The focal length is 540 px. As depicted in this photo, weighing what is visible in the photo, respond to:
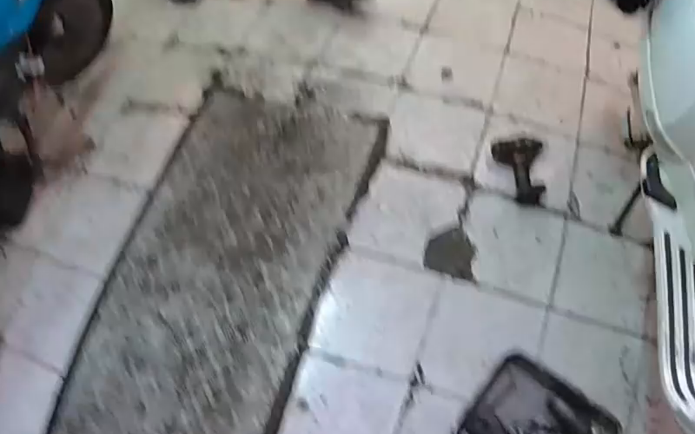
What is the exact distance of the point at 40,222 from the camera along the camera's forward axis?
1461 millimetres

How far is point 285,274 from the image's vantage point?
1.37 m

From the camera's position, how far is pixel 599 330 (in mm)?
1288

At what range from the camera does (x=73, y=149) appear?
1.54 m

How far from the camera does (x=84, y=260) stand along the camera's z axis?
1.39m

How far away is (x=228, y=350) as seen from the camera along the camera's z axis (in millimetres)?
1291

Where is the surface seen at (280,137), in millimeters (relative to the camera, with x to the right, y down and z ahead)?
(-198, -239, 1568)

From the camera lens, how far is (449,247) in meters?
1.40

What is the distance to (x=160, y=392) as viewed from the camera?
125.3cm

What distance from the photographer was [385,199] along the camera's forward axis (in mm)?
1490
